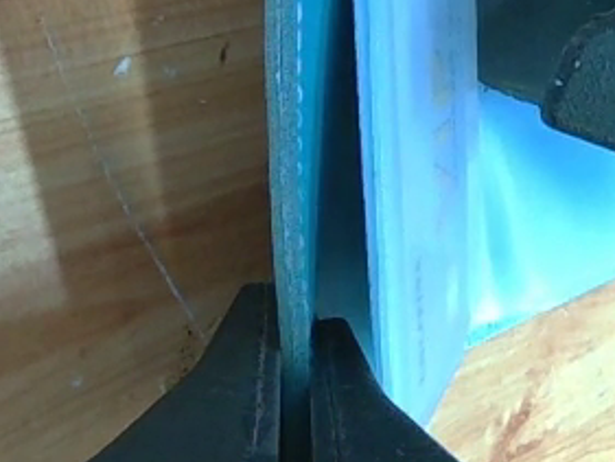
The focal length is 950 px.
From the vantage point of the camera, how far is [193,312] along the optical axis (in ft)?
0.464

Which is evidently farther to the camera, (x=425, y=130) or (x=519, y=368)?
(x=519, y=368)

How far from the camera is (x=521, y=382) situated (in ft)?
0.647

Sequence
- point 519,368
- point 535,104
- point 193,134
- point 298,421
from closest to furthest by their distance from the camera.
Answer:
1. point 298,421
2. point 193,134
3. point 535,104
4. point 519,368

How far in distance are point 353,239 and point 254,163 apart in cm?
3.3

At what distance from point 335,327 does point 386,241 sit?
22 mm

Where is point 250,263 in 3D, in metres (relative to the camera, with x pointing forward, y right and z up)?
(0.147, -0.009, -0.005)

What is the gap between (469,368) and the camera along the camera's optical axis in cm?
18.5

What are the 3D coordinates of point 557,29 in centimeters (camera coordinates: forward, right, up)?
(16.4, 4.3, 3.5)

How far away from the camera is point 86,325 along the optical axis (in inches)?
5.11

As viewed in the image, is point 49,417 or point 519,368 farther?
point 519,368

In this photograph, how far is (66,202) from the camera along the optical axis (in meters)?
0.126

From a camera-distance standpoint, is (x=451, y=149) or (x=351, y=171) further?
(x=451, y=149)

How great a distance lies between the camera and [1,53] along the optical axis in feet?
0.385

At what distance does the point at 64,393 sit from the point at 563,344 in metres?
0.117

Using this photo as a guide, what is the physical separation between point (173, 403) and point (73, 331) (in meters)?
0.031

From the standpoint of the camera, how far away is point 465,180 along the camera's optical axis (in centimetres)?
15.1

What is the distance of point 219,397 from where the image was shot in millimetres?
105

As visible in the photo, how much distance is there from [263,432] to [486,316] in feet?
0.279

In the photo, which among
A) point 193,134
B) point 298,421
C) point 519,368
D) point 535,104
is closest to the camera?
point 298,421

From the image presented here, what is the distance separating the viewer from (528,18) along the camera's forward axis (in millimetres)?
163

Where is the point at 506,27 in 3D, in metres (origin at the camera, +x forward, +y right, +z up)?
(0.163, 0.034, 0.035)
